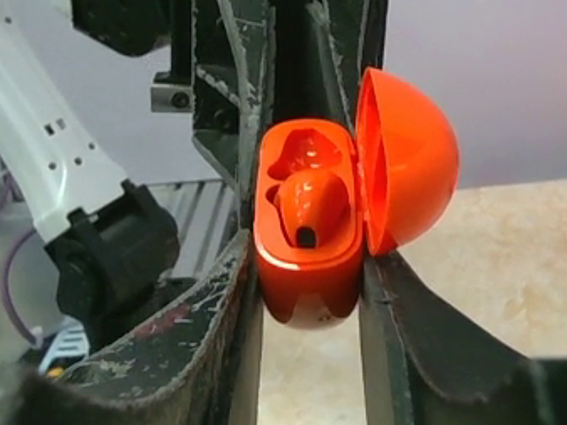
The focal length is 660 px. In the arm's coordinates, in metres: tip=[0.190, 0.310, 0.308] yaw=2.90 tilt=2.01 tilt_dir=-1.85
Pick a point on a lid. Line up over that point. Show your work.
Lid: pixel (406, 140)
Where the gripper would land: (320, 244)
Offset right in the image ~ 0.018 m
Offset up in the image ~ -0.018 m (as if seen from straight overhead; perspective puts the point's pixel above the landing spot)
Image right, in the arm's axes = (cos(yaw), sin(yaw)) = (cos(2.90), sin(2.90)) = (-0.971, 0.239)
Image up, in the arm's axes = (-sin(yaw), cos(yaw)) = (-0.239, -0.971)
Move = offset right * image right + offset up * image up = 0.018 * (-0.971, 0.239) + (-0.018) * (-0.239, -0.971) = (-0.013, 0.022) m
Goal = tip + move = (0.190, 0.310) + (-0.013, 0.022) = (0.177, 0.332) m
Distance to move = sqrt((-0.013)**2 + 0.022**2) = 0.026 m
Lined up already (within 0.02 m)? 0.026 >= 0.02, so no
